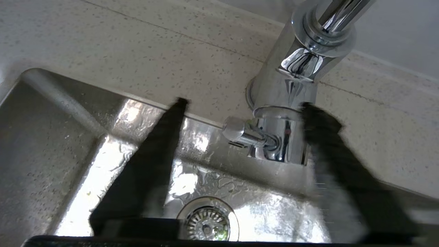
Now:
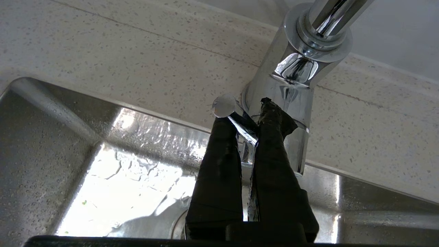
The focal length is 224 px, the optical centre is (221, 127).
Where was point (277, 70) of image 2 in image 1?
[284, 64]
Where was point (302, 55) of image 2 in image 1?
[308, 49]
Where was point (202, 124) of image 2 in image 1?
[208, 117]
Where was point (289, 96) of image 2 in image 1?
[294, 90]
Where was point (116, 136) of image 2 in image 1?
[120, 129]
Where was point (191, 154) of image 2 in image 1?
[195, 147]
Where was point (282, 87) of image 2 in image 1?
[287, 81]
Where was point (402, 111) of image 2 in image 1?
[403, 108]
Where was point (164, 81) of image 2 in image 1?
[171, 74]
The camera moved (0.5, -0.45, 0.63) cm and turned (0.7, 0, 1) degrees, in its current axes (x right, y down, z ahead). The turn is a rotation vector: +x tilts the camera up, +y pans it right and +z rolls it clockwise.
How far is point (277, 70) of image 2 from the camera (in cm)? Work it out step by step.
Match in image 1: (284, 64)
Lens distortion: small
With the camera's turn undone = (284, 64) rotated by (-0.7, 0, -1) degrees = (283, 66)
Parallax in x = 283 - 277 = 6 px, too small to triangulate
Estimated depth ≈ 15.1 cm
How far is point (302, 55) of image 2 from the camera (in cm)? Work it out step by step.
Match in image 1: (308, 49)
Lens distortion: small
With the camera's turn undone = (308, 49) rotated by (-0.7, 0, -1) degrees = (306, 51)
Parallax in x = 306 - 302 = 4 px, too small to triangulate
Estimated depth ≈ 13.3 cm
